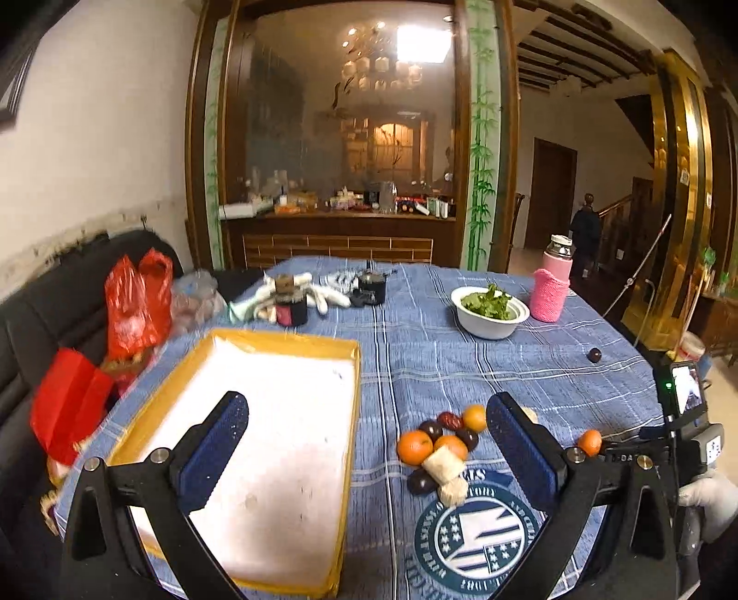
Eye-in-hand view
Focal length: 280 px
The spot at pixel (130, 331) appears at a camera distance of 656 millimetres.
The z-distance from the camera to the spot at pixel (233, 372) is 368 millimetres.
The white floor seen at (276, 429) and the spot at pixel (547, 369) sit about 413 millimetres from each other.
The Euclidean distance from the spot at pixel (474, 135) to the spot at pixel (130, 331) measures 1692 millimetres.
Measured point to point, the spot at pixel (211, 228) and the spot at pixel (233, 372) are 1521 millimetres apart.
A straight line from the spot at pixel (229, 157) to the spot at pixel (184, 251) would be 721 millimetres long.
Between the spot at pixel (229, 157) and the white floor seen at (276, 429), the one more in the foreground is the white floor seen at (276, 429).
